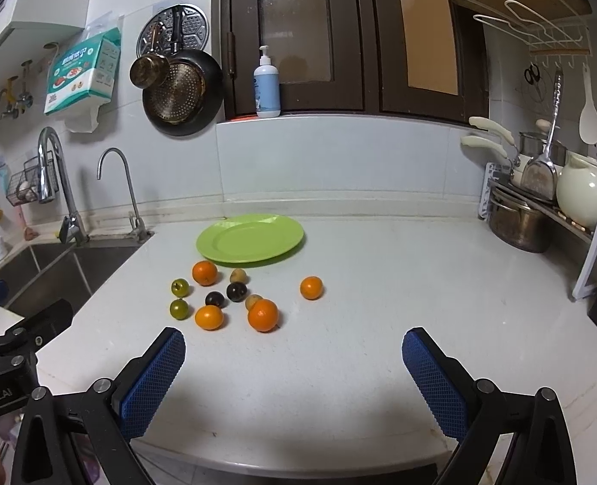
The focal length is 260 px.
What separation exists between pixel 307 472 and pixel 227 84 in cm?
76.1

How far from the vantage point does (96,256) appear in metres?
0.540

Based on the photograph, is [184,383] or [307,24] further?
[307,24]

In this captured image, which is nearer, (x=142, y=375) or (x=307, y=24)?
(x=142, y=375)

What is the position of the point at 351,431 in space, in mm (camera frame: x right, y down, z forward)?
(49, 170, 192)

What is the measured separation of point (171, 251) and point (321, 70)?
0.577 meters

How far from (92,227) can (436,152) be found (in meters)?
1.065

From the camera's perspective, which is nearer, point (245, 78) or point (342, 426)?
point (342, 426)

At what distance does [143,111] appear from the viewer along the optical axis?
552mm

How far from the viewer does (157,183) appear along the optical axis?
64.8cm

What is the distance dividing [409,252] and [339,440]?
0.382 m

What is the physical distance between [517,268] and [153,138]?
0.915 metres

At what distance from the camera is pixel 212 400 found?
223 mm

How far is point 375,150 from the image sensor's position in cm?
59.5

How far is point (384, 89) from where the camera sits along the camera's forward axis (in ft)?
1.899

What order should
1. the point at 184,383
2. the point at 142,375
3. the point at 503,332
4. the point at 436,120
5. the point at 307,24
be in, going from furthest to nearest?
1. the point at 436,120
2. the point at 307,24
3. the point at 503,332
4. the point at 184,383
5. the point at 142,375

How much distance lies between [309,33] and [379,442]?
2.660ft

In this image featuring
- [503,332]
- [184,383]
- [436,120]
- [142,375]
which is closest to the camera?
[142,375]

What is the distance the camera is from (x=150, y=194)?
66.2 centimetres

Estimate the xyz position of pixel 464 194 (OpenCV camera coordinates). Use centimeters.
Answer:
(46.3, -13.8, 62.5)

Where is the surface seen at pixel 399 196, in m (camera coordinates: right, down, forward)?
(0.257, -0.118, 0.637)

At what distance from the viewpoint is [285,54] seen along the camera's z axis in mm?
566

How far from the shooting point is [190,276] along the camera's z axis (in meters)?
0.433
